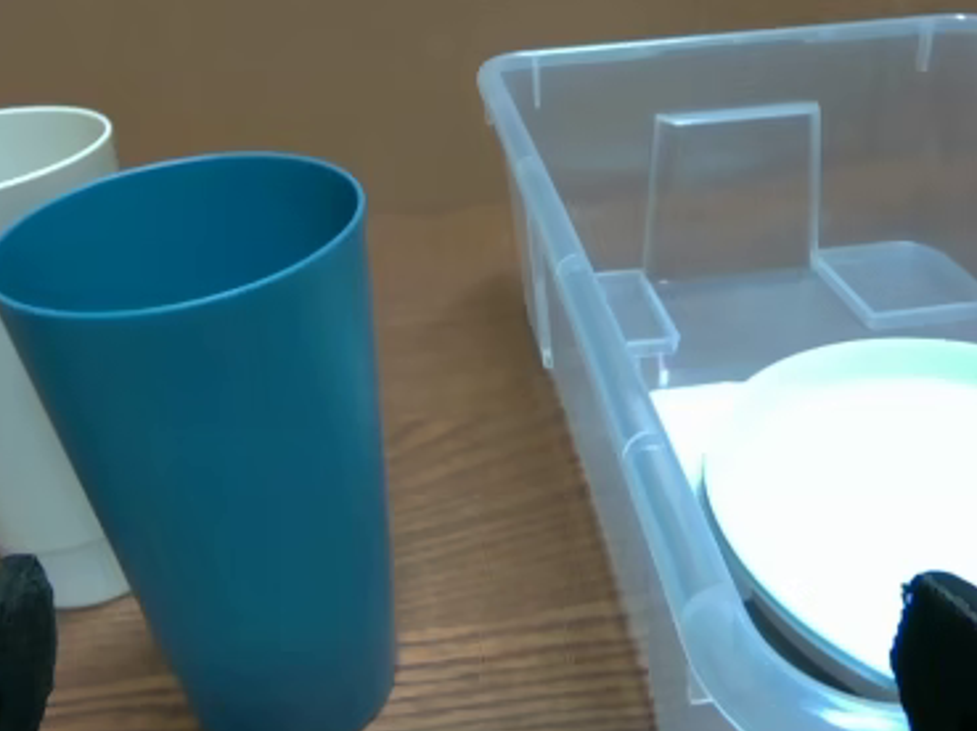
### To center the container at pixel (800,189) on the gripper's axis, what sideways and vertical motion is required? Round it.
It's 18 centimeters to the right and 9 centimeters down.

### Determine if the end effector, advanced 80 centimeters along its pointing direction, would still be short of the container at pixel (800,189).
no

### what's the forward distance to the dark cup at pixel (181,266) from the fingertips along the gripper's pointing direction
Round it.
16 centimeters or so.

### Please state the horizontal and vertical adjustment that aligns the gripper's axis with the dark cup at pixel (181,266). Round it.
The in-plane displacement from the gripper axis to the dark cup at pixel (181,266) amounts to 9 centimeters to the left and 3 centimeters down.

